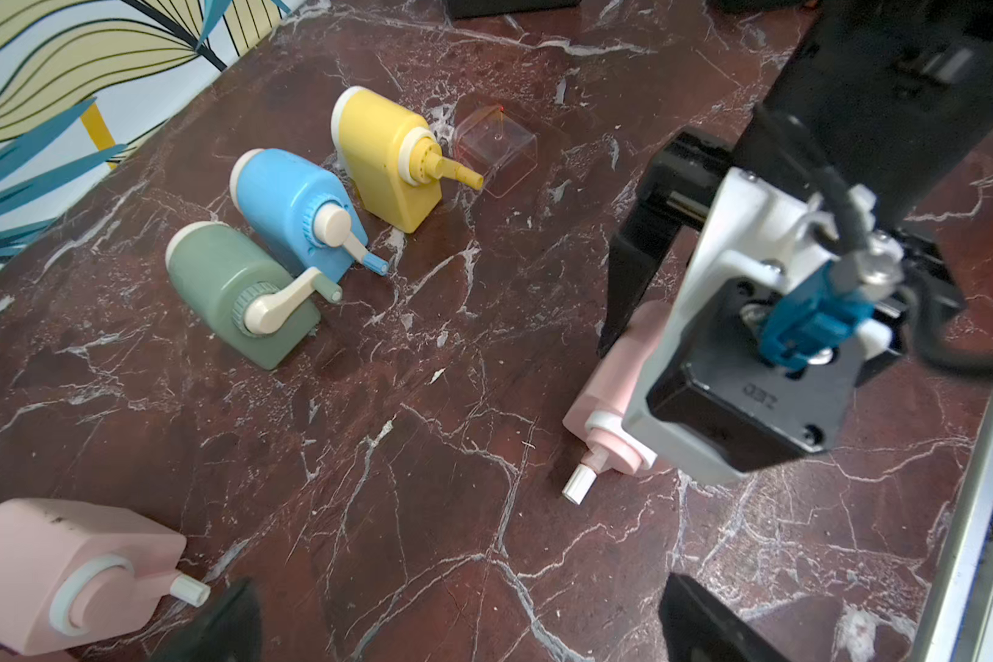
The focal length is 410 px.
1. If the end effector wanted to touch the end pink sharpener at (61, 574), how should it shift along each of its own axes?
7.7 inches left, 3.5 inches down and 2.8 inches forward
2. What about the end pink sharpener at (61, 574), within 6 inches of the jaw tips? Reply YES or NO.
NO
